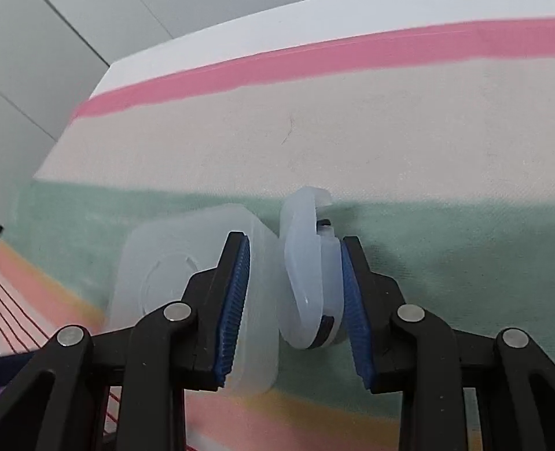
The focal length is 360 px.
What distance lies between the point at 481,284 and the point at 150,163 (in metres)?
0.214

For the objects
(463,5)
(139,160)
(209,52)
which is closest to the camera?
(463,5)

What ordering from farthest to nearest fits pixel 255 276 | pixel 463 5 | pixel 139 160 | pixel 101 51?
pixel 101 51, pixel 139 160, pixel 463 5, pixel 255 276

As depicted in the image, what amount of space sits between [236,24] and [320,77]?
0.134m

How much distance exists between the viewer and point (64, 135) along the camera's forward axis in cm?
35.4

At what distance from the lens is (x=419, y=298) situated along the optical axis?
0.121 m

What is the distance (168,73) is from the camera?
0.289 metres

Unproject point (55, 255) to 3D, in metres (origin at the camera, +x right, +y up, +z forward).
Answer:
(-0.180, -0.033, 0.251)

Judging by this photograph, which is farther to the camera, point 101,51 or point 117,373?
point 101,51

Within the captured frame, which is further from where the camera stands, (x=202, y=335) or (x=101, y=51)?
(x=101, y=51)

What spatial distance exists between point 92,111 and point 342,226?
0.324 m

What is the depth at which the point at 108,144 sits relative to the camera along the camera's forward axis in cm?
28.3

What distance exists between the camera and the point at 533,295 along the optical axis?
9.9 centimetres

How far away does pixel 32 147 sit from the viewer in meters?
1.019

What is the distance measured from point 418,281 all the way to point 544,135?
82 mm

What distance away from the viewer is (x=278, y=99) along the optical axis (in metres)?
0.201

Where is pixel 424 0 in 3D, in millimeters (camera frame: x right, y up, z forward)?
(95, 139, 179)

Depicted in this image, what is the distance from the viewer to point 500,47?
14.0 centimetres

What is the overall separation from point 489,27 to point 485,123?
69 mm

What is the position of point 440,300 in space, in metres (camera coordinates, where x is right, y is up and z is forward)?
(0.057, -0.029, 0.116)

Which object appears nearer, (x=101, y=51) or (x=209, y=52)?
(x=209, y=52)

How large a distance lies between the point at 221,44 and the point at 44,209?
9.13 inches

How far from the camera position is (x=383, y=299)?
8.7cm
